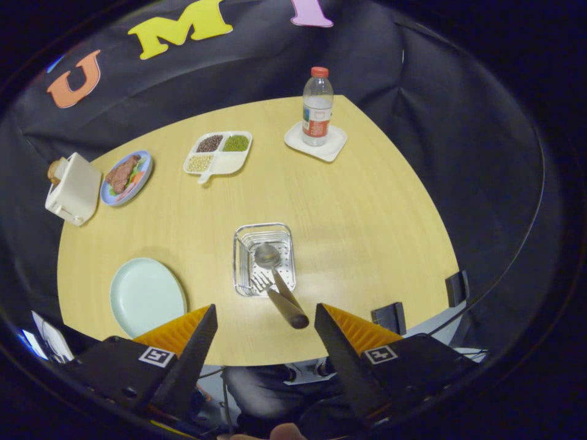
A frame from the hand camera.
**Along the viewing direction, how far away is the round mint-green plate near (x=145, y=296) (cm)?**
27.7

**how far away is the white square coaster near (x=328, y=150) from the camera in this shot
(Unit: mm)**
424

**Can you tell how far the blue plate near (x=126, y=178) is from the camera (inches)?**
15.6

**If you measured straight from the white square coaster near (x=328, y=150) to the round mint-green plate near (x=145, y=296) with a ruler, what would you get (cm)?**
53.3

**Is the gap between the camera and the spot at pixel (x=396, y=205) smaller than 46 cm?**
Yes.

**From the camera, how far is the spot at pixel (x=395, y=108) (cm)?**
73.3

